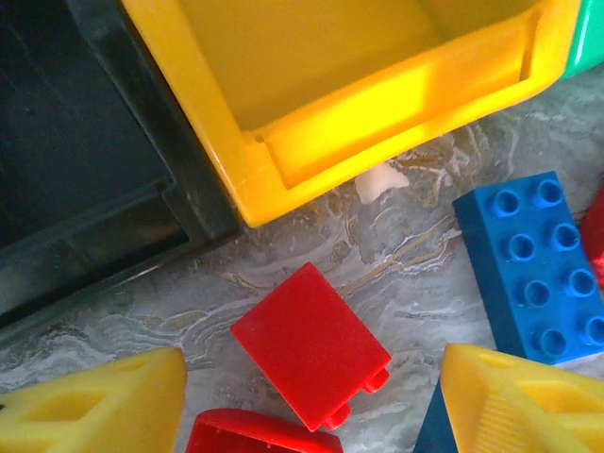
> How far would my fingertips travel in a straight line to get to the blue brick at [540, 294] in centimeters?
The gap is 8.5 centimetres.
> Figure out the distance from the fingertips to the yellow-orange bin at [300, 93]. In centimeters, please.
I estimate 10.8 centimetres.
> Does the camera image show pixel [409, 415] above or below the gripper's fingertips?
Pixel [409, 415] appears below the gripper's fingertips in the camera image.
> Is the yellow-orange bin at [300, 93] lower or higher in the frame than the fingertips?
The yellow-orange bin at [300, 93] is higher in the frame.
